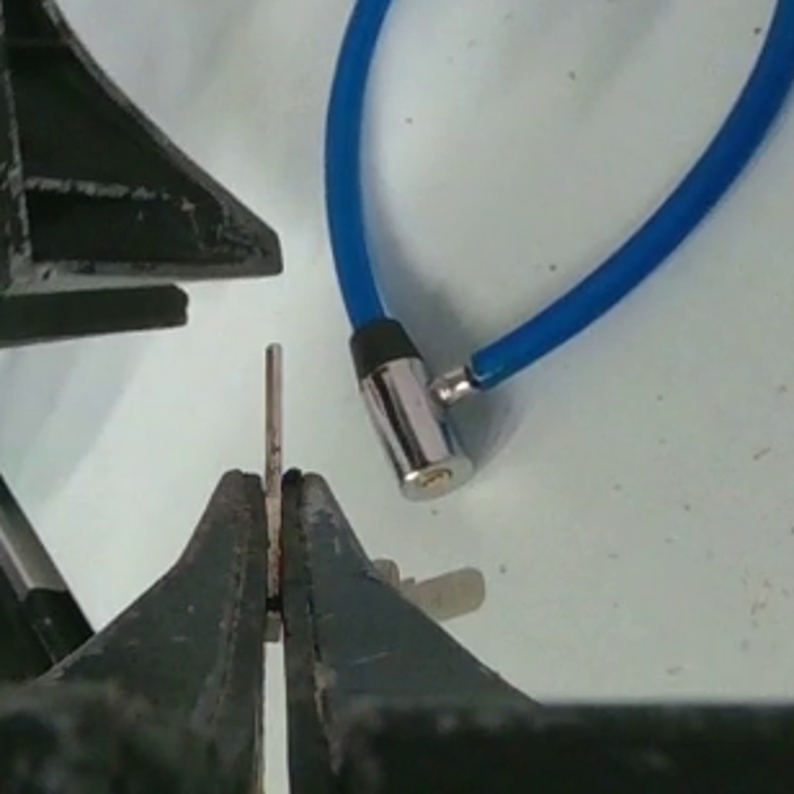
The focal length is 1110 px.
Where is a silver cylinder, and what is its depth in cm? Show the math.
Pixel: (429, 460)
Edge pixels: (383, 364), (445, 494)
Span in pixels = sqrt((445 - 383)**2 + (494 - 364)**2) = 144 px
Real span ~ 4.6 cm
Distance = focal length * real span / span in pixels = 1110 * 4.6 / 144 = 35.5 cm
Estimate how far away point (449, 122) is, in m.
0.394
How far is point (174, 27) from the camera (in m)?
0.524
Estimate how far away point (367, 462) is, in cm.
38.4
